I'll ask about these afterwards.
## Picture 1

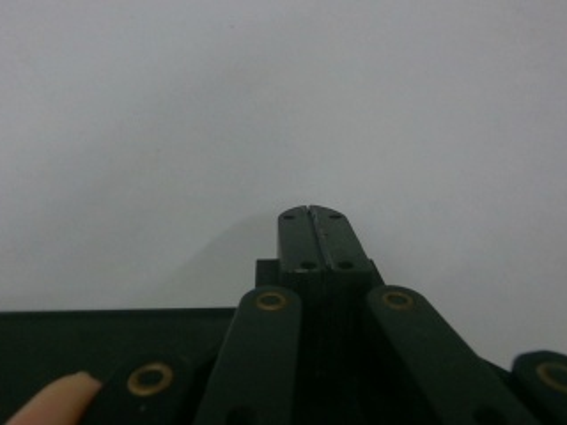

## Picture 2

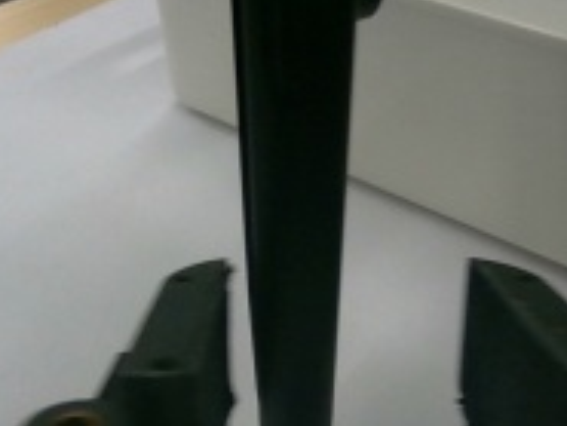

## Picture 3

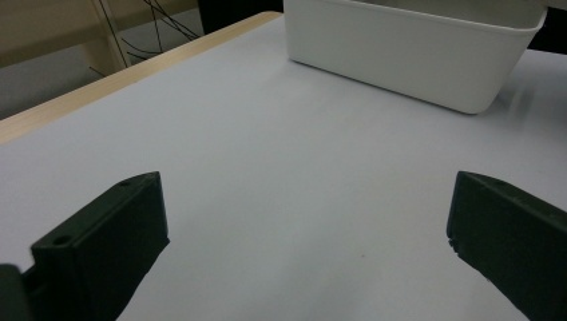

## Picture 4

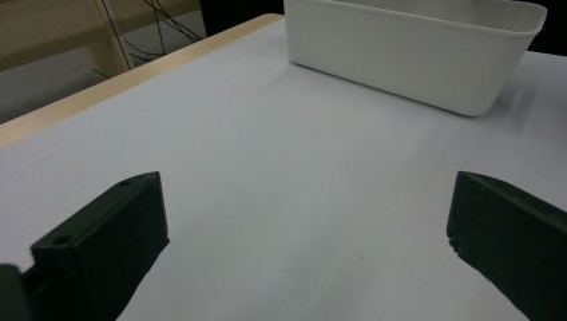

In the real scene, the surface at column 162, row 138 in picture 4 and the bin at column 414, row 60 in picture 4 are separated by 0.28 m, point to point.
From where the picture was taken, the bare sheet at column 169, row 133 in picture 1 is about 0.13 m away.
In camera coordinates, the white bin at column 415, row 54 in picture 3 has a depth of 0.31 m.
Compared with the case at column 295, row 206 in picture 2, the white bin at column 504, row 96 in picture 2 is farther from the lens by 0.15 m.
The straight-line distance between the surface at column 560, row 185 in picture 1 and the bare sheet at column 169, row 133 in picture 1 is 0.13 m.
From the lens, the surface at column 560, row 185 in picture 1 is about 0.13 m away.
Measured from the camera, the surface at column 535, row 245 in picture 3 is 0.06 m away.
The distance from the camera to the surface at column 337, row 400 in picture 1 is 0.08 m.
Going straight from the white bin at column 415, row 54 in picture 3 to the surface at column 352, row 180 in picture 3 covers 0.17 m.
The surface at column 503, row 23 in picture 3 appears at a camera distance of 0.34 m.
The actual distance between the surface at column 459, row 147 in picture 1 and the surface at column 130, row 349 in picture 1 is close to 0.12 m.
